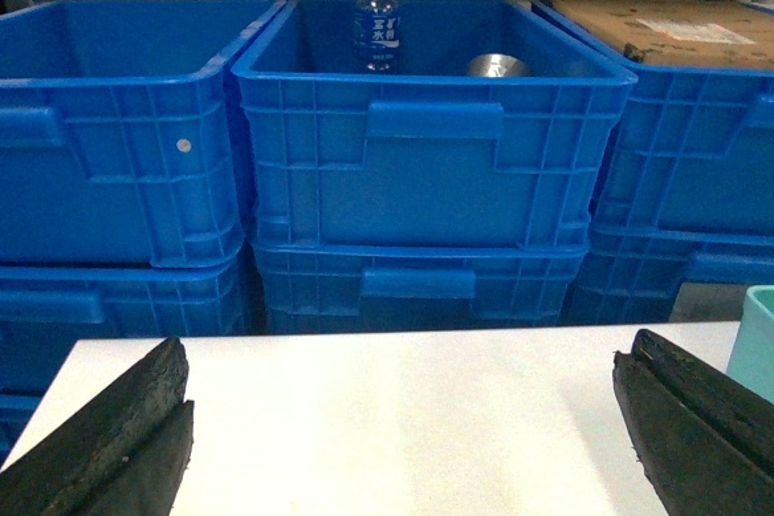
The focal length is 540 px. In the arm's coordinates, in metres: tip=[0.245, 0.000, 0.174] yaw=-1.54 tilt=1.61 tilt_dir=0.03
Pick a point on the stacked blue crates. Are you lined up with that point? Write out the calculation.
Stacked blue crates: at (430, 145)
Where the gripper would land, going straight down: below the picture
Offset right in the picture ≈ 0.048 m
Offset up in the picture ≈ 0.330 m
Picture right, in the arm's axes = (cos(yaw), sin(yaw)) = (cos(-1.54), sin(-1.54)) = (0.031, -1.000)
Picture up, in the arm's axes = (-sin(yaw), cos(yaw)) = (1.000, 0.031)
Move = offset right × picture right + offset up × picture up = 0.048 × (0.031, -1.000) + 0.330 × (1.000, 0.031) = (0.331, -0.038) m
Goal = tip + move = (0.245, 0.000) + (0.331, -0.038) = (0.576, -0.038) m
Length of the move = √(0.331² + (-0.038)²) = 0.333 m
Lined up (within 0.02 m)? 0.333 ≥ 0.02, so no
